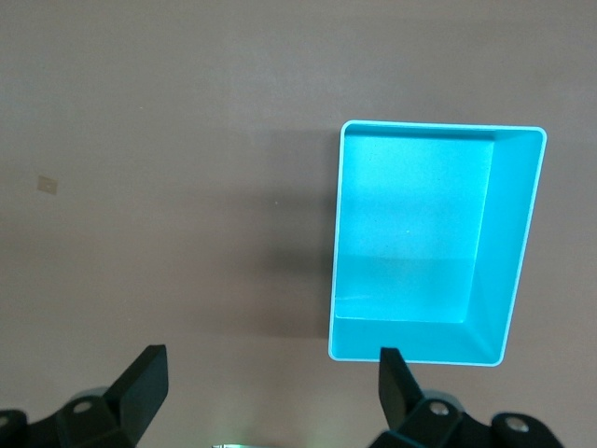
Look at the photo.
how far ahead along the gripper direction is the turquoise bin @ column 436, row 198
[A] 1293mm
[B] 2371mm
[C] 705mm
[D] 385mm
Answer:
[D]
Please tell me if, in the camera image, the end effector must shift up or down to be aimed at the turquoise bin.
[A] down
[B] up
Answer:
[B]
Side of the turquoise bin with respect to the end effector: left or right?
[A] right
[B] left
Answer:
[A]
